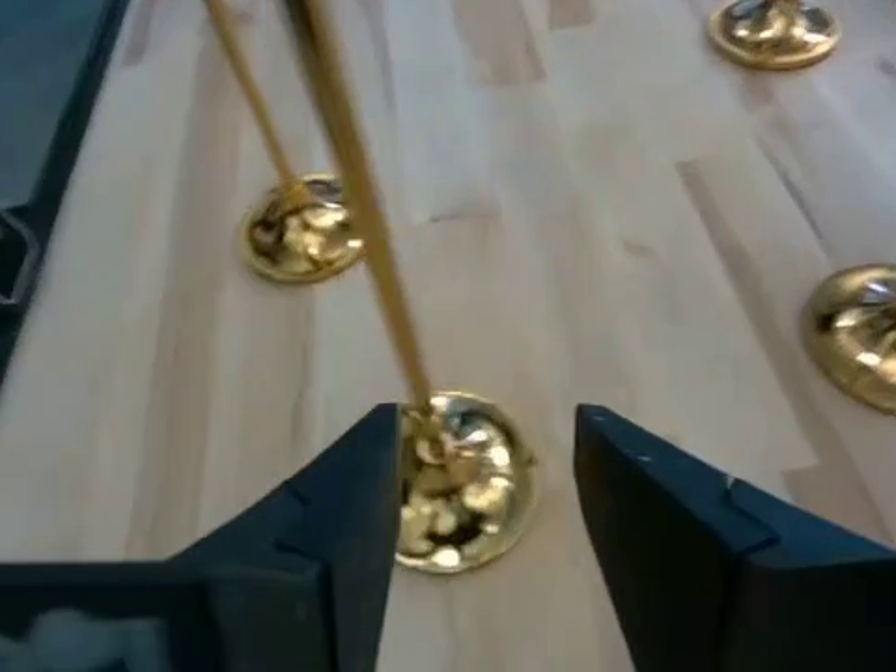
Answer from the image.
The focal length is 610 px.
Question: Up or down, going by the wrist camera, to point the end effector at the gold candle stick holder at pixel (771, 34)?
Answer: up

Question: How far left or right should I steer the arm to line up with the gold candle stick holder at pixel (771, 34)? A rough figure will do. Write numbers in words.
Answer: right: seventeen centimetres

Question: I'm trying to aim at the gold candlestick at pixel (469, 478) — tell me the sideways and up/down shift. A rough figure will do. Write numbers in words.
Answer: left: zero centimetres; down: seven centimetres

Question: Work out how far the gold candlestick at pixel (469, 478) is from the camera's viewpoint. A rough figure will do. Write numbers in words.
Answer: twenty-one centimetres

